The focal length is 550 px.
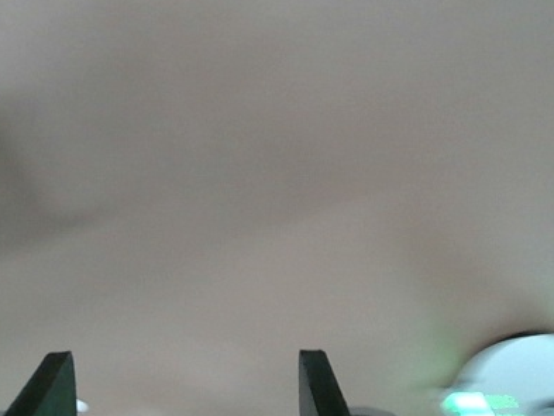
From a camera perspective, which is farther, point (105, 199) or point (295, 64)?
point (105, 199)

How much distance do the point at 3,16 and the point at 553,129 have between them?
1.740ft

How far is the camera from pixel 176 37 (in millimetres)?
475

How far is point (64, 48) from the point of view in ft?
1.534

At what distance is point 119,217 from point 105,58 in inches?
6.66

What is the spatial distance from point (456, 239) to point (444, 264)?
0.034m

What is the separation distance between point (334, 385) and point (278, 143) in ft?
1.368

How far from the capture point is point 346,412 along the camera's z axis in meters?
0.123

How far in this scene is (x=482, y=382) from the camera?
692 mm

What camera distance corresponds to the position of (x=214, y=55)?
48.7cm

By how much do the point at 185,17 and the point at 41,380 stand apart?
0.396 m

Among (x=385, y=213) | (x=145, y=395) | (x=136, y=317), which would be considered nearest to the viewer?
(x=385, y=213)

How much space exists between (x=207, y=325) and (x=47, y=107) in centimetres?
30.7

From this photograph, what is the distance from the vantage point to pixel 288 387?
0.706 metres

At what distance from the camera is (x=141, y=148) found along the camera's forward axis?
525 millimetres

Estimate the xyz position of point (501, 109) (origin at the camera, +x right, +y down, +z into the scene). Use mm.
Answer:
(215, -96, 543)

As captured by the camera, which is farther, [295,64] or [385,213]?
[385,213]

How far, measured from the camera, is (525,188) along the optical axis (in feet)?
1.937

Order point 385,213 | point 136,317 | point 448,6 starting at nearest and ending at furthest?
1. point 448,6
2. point 385,213
3. point 136,317

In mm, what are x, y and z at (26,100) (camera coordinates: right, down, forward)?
(-236, -101, 487)

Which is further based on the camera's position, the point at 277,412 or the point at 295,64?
the point at 277,412

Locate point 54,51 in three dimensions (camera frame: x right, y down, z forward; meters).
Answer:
(-0.201, -0.141, 0.468)

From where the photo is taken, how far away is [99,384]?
2.221 ft
